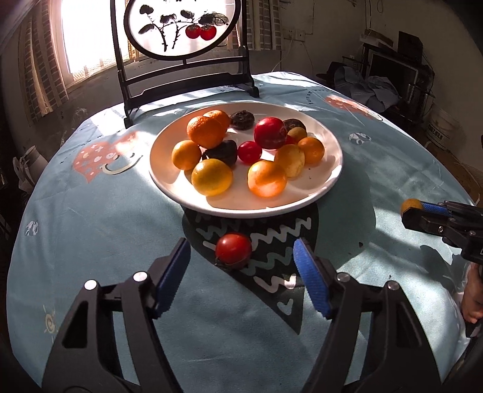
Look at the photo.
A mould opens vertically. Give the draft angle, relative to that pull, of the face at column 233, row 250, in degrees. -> 68 degrees
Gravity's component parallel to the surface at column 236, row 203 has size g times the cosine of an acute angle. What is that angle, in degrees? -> 85 degrees
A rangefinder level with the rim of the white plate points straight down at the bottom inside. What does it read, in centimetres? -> 3 cm
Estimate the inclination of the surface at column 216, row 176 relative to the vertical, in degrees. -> 40 degrees
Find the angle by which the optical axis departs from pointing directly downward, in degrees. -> 42 degrees
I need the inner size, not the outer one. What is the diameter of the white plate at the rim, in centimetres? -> 25 cm
